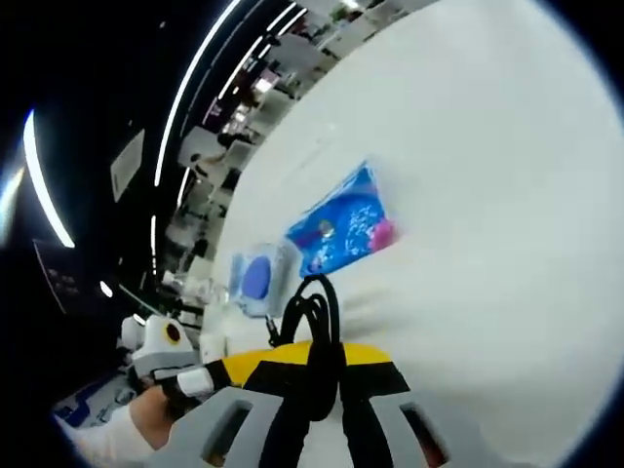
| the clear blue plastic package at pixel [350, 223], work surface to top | 3.2 cm. |
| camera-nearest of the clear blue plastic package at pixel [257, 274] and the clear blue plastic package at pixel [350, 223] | The clear blue plastic package at pixel [350, 223]. |
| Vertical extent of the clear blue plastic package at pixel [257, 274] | 2.1 cm. |
